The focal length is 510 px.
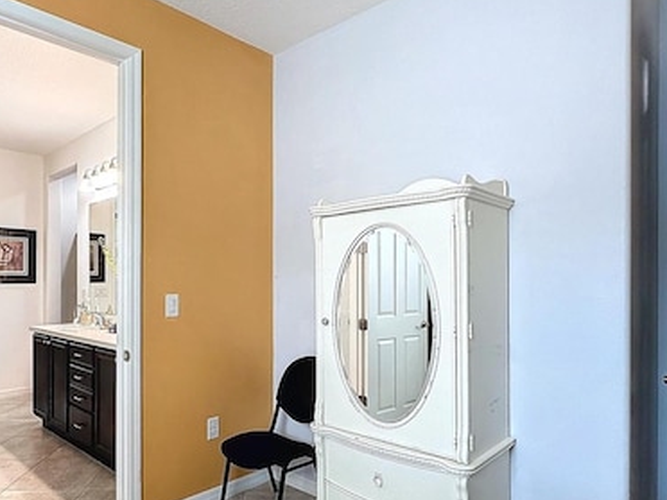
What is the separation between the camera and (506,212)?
2.19 meters

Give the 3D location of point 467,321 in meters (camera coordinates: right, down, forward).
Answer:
(0.46, 0.26, 1.87)

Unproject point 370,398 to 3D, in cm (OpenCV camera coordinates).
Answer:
(14, 62, 209)

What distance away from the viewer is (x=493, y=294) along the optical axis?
2057mm

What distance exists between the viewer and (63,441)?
11.4 feet

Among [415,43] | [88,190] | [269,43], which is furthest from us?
[88,190]

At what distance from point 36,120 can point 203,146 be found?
241 cm

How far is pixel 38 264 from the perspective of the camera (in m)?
5.12

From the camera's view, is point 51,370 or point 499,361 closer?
point 499,361

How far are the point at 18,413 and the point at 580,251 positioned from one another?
464 cm

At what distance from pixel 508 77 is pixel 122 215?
71.0 inches

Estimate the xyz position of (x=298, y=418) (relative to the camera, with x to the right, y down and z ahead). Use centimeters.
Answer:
(-19, 90, 264)

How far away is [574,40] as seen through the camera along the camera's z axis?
2102mm

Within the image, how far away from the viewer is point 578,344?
6.64 ft

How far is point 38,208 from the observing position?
518 cm

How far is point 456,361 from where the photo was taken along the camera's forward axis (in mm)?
1864

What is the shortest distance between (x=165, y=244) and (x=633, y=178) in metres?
1.99

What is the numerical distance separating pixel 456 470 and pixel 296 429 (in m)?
1.32

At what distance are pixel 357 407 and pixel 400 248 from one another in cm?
68

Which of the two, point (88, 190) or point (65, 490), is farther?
point (88, 190)

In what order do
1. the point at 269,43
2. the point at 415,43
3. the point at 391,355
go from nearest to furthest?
the point at 391,355 < the point at 415,43 < the point at 269,43

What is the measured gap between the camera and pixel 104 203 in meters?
4.49

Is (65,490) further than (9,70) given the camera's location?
No
